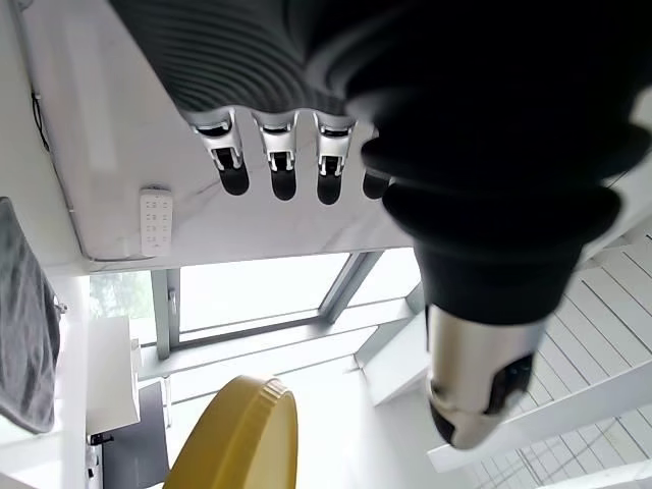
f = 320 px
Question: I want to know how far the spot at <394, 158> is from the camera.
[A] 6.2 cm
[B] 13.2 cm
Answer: A

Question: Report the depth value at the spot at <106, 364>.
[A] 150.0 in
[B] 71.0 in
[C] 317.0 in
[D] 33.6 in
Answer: D

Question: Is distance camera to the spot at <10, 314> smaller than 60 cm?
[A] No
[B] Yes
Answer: B

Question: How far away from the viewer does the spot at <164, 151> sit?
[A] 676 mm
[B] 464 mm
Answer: A

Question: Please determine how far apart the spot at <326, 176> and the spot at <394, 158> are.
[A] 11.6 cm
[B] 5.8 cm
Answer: A

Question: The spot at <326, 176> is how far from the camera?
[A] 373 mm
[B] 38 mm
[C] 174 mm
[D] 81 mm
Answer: C

